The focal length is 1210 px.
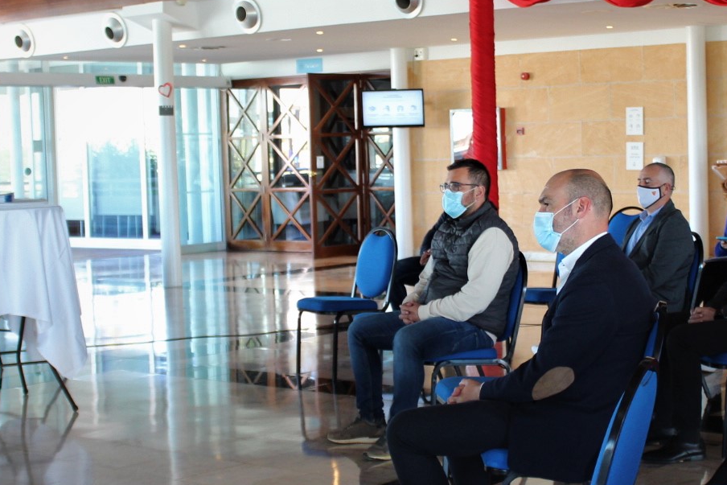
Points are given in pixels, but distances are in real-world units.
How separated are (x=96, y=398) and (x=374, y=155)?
10.6 meters

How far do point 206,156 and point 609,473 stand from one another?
1592cm

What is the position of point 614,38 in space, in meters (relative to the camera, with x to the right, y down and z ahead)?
(2.93, -2.38, 13.99)

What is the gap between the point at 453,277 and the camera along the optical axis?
522 centimetres

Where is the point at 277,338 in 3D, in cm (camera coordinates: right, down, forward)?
(-63, 70, 885)

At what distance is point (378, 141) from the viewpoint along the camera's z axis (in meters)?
16.9

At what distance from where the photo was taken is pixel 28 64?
653 inches

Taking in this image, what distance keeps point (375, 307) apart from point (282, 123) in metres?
10.9

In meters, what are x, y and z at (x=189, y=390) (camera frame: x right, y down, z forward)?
(-0.98, 0.84, 6.89)

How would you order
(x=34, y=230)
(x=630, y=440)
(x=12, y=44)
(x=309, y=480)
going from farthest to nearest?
1. (x=12, y=44)
2. (x=34, y=230)
3. (x=309, y=480)
4. (x=630, y=440)

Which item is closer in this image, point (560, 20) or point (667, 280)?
point (667, 280)

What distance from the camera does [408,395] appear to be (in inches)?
196

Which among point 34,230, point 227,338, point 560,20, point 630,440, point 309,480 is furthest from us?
point 560,20

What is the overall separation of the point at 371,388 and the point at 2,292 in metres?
2.03

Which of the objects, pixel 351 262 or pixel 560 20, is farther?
pixel 351 262

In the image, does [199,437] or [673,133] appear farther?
[673,133]

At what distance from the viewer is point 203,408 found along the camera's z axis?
6353 millimetres

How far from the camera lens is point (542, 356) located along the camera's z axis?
2977mm

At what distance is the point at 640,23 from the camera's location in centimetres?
1314

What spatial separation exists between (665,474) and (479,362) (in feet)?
3.33

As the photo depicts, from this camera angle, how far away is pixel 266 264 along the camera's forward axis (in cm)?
1510

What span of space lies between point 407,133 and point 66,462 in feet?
36.0

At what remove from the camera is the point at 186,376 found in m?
7.34
